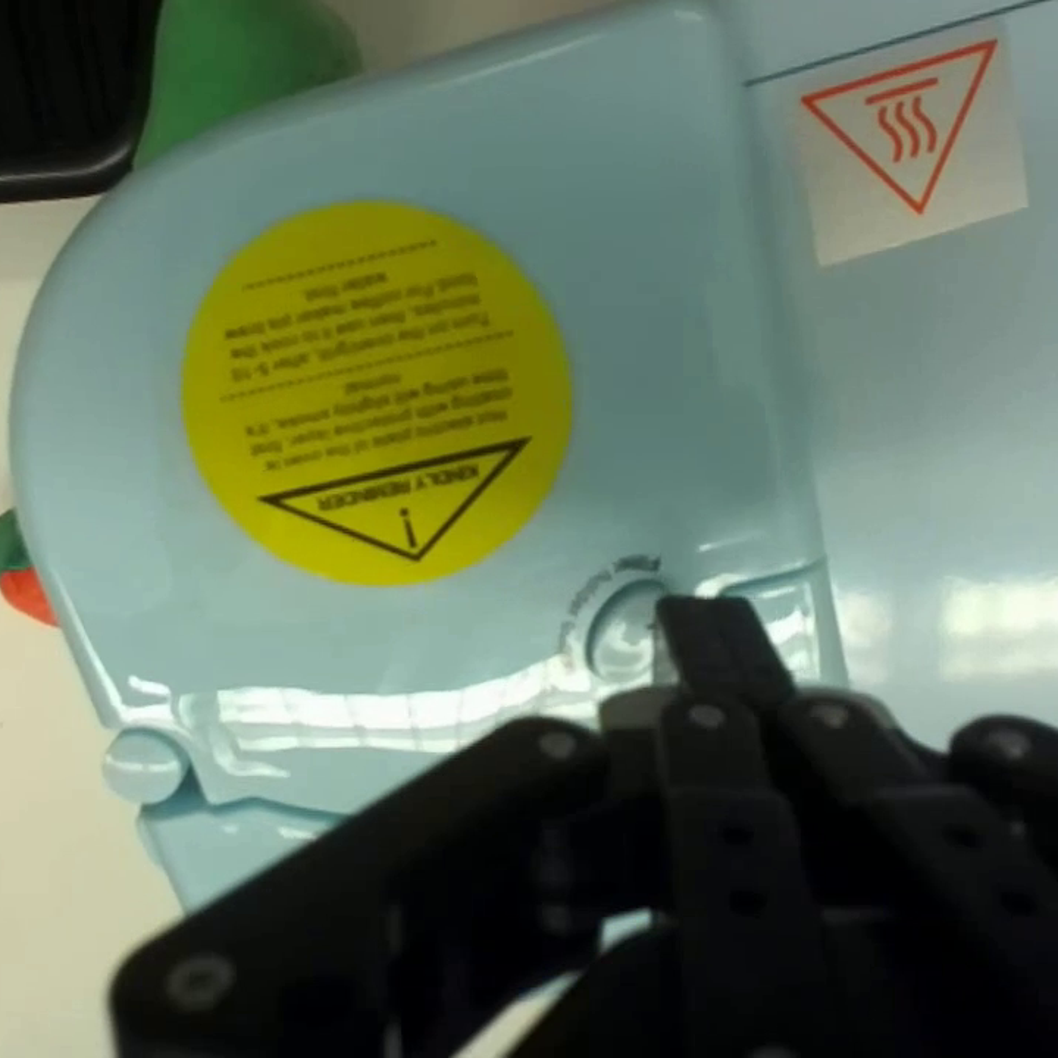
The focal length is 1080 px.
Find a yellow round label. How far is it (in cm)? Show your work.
Location: (379, 388)
Endpoints: (181, 393), (572, 393)
Size in the image = 572 − 181 = 391 px
True size ≈ 6.5 cm
Distance = focal length × true size / size in the image = 1080 × 6.5 / 391 = 18.0 cm
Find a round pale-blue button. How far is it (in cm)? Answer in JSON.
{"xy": [623, 637], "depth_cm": 19.4}
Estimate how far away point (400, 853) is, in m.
0.10
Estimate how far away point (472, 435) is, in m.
0.18
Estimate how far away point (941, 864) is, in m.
0.09
